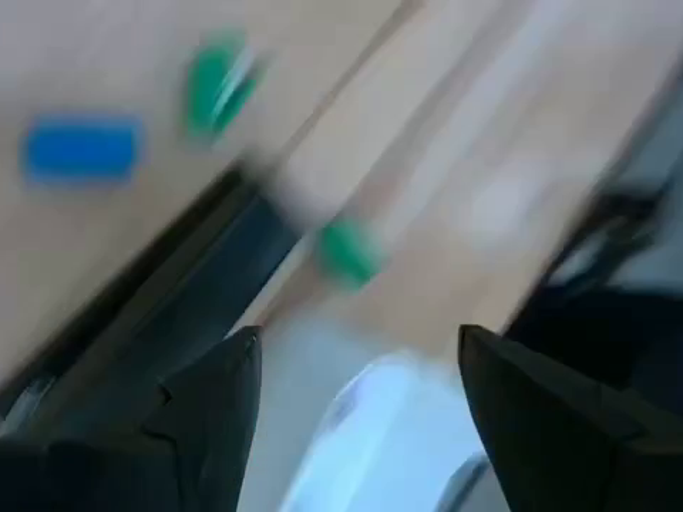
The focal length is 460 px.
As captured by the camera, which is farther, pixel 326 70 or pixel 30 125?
pixel 326 70

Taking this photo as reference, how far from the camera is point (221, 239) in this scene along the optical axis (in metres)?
0.18

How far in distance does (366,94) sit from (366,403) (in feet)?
0.51

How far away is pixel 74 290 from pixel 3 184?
0.05m

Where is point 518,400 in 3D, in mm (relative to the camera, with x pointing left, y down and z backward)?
(-31, 25, -82)

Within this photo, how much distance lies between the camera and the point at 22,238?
0.560 feet

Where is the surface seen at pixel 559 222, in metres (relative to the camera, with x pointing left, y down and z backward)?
(-0.174, -0.027, -0.377)

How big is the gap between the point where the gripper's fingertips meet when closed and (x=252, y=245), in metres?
0.09

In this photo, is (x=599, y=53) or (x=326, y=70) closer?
(x=326, y=70)

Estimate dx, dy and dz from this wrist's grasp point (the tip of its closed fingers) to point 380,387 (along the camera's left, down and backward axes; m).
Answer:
(-0.012, 0.035, -0.083)

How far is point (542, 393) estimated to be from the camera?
0.07m

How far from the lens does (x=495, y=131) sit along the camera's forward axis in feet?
1.01

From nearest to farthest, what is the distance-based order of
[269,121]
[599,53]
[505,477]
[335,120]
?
[505,477] → [269,121] → [335,120] → [599,53]

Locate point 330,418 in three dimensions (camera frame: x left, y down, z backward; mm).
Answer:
(4, 66, -185)

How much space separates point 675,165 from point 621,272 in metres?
0.12

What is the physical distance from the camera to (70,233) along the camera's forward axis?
180mm

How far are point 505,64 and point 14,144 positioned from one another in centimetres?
27.5

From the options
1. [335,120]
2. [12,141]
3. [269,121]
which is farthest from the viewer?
[335,120]

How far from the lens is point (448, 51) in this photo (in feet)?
0.89

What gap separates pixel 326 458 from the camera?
0.20m

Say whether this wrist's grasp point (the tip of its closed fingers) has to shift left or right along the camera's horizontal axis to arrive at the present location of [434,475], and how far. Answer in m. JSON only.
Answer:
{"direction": "right", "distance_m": 0.045}

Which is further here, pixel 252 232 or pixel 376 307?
pixel 376 307

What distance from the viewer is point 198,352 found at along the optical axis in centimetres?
17.3

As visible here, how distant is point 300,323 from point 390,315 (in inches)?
2.60

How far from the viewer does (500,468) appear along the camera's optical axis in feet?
0.30

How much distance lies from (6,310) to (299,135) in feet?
0.49

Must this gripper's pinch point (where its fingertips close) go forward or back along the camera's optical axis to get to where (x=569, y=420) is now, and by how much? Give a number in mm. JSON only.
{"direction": "back", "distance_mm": 41}
